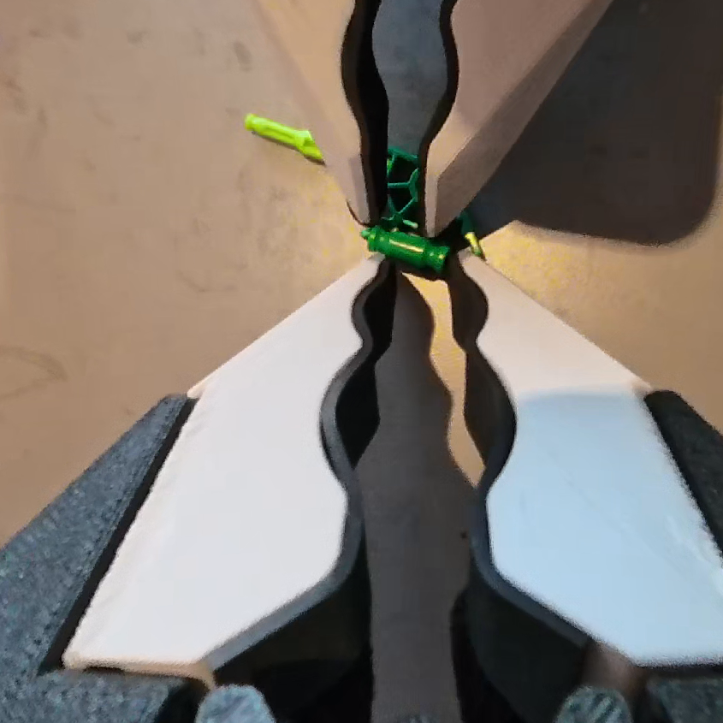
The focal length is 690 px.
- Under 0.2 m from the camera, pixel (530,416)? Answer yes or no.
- Yes
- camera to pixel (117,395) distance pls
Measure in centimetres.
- 17.7 cm
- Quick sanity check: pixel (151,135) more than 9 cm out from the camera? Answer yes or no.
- Yes
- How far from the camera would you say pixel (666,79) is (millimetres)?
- 144 mm
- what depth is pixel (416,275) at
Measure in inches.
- 6.2 in
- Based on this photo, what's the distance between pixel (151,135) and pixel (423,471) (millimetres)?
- 106 mm
